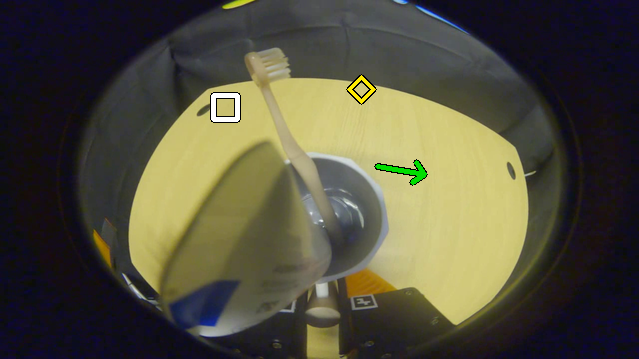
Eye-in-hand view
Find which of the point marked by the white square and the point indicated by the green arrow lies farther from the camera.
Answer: The point marked by the white square.
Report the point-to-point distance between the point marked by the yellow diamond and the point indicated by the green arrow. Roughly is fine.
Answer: Around 249 millimetres.
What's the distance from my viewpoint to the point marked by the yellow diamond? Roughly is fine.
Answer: Around 295 millimetres.
